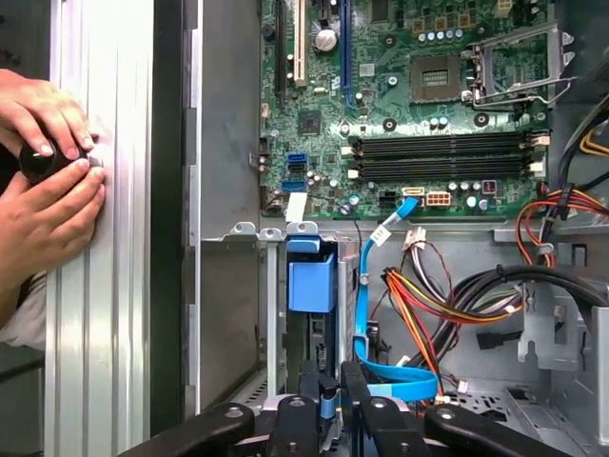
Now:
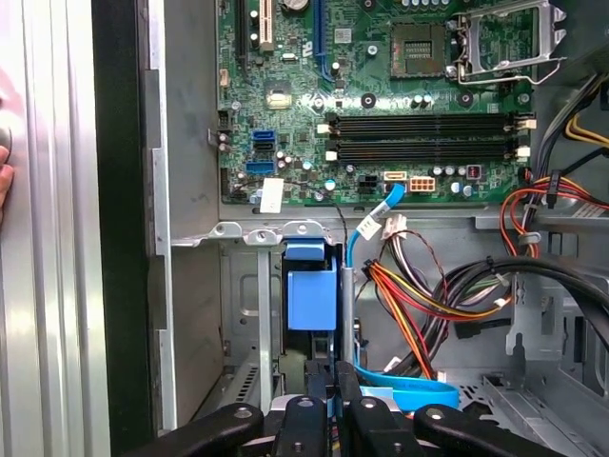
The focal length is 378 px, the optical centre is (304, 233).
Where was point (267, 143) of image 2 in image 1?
[300, 164]
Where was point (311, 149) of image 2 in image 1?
[338, 168]
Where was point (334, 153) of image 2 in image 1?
[355, 172]
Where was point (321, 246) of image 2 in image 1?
[316, 241]
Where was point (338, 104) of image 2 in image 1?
[362, 128]
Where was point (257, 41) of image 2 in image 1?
[292, 79]
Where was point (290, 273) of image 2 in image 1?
[291, 263]
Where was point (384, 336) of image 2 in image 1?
[406, 342]
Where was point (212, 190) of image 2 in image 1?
[252, 205]
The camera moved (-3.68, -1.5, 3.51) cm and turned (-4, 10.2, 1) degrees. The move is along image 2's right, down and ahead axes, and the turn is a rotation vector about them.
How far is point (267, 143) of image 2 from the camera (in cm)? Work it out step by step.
In image 1: (300, 164)
Lens distortion: small
Corrected for the turn = (300, 164) rotated by (4, -10.2, -1) degrees = (230, 135)
Disparity in x = 230 - 267 = -37 px
Pixels from centre = 230 - 304 = -74 px
Depth = (focal length · move right - pixels from centre · move ahead) / disparity = (378 · (-3.68) - (-74) · 3.51) / (-37) = (-1391.04 - (-259.74)) / (-37) = -1131.3 / (-37) = 30.6 cm
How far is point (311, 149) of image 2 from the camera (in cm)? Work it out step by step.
In image 1: (338, 168)
Lens distortion: small
Corrected for the turn = (338, 168) rotated by (4, -10.2, -1) degrees = (269, 140)
Disparity in x = 269 - 311 = -42 px
Pixels from centre = 269 - 304 = -35 px
Depth = (focal length · move right - pixels from centre · move ahead) / disparity = (378 · (-3.68) - (-35) · 3.51) / (-42) = (-1391.04 - (-122.85)) / (-42) = -1268.19 / (-42) = 30.2 cm
